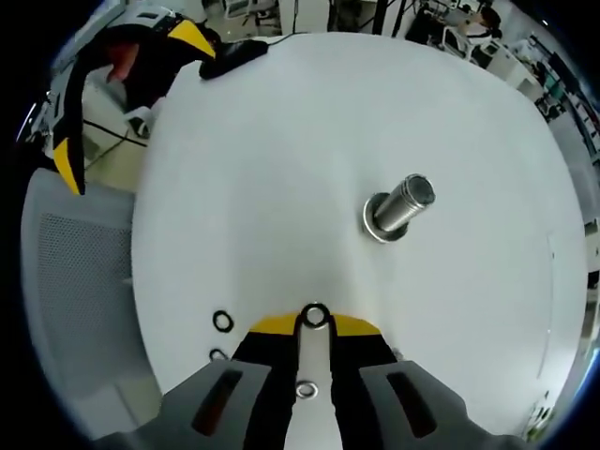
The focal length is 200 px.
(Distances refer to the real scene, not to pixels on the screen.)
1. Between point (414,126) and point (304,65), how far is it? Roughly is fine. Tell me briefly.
0.16 metres
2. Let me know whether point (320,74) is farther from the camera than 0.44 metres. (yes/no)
no
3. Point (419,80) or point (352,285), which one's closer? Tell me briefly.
Point (352,285) is in front.
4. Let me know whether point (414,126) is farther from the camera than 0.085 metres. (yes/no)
yes
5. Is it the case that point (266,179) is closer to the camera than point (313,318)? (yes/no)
no
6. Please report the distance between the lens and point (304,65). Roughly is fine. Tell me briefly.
Somewhere near 0.20 metres.
